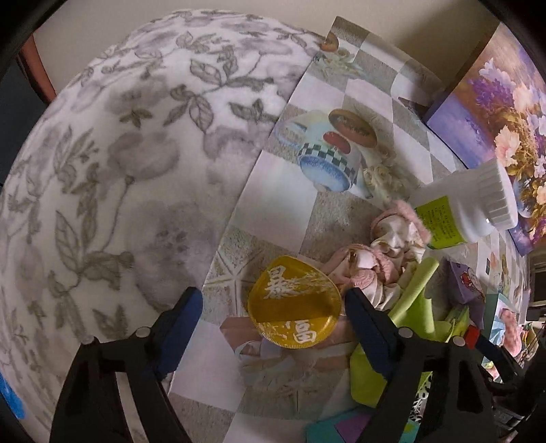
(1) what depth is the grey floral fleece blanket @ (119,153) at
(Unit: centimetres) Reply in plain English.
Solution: It's 12.2 cm away.
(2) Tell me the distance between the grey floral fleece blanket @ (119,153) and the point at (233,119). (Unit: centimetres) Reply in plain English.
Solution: I'd say 9.5 cm.
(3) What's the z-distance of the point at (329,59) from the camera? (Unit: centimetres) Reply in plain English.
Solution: 19.5 cm.
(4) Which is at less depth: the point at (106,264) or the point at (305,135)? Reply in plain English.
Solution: The nearer one is the point at (106,264).
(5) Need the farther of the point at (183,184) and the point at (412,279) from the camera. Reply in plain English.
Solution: The point at (183,184) is farther.
